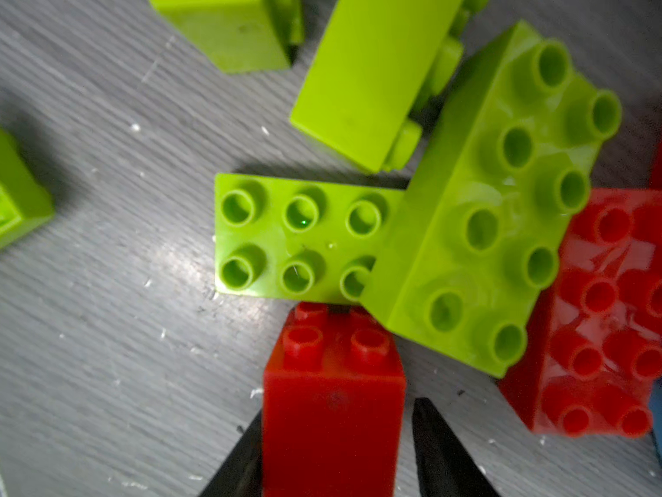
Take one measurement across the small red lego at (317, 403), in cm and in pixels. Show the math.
Real size: about 3.1 cm
Edge pixels: (262, 403), (404, 403)
Size in pixels = 404 - 262 = 142 px
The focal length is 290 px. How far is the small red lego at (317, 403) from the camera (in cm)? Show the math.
Distance = focal length * real size / size in pixels = 290 * 3.1 / 142 = 6.3 cm
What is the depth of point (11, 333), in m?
0.094
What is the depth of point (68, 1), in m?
0.076
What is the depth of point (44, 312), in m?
0.093
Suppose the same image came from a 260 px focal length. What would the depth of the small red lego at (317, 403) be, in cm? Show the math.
Distance = focal length * real size / size in pixels = 260 * 3.1 / 142 = 5.7 cm
